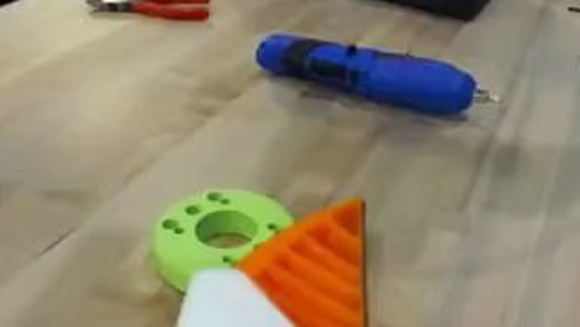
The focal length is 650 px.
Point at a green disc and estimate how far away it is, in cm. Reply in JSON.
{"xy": [209, 229], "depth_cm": 41.7}
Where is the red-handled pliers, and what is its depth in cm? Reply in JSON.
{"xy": [181, 6], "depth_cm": 74.0}
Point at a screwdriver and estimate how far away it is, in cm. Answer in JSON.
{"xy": [423, 84], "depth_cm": 56.8}
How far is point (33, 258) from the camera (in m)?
0.397
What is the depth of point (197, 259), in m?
0.379
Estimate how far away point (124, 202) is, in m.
0.449
